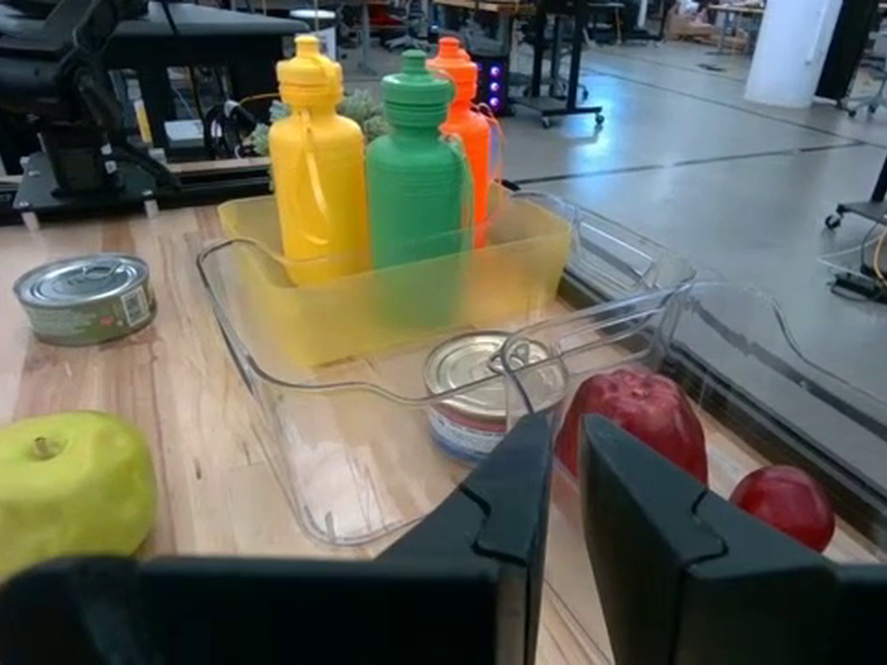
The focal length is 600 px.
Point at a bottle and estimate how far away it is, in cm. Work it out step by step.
Position in the image: (466, 119)
Endpoints: (446, 37), (487, 224)
Apparent size = sqrt((487 - 446)^2 + (224 - 37)^2) = 191 px
True size ≈ 15.8 cm
Depth = focal length * true size / apparent size = 600 * 15.8 / 191 = 49.6 cm
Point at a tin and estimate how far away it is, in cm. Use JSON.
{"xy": [466, 418], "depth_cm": 32.8}
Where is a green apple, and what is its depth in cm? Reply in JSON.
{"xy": [52, 495], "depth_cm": 24.2}
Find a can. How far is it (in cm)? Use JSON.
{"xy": [85, 294], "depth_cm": 42.8}
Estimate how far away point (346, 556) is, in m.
0.295
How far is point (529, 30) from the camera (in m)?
5.149
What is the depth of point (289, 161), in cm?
45.9
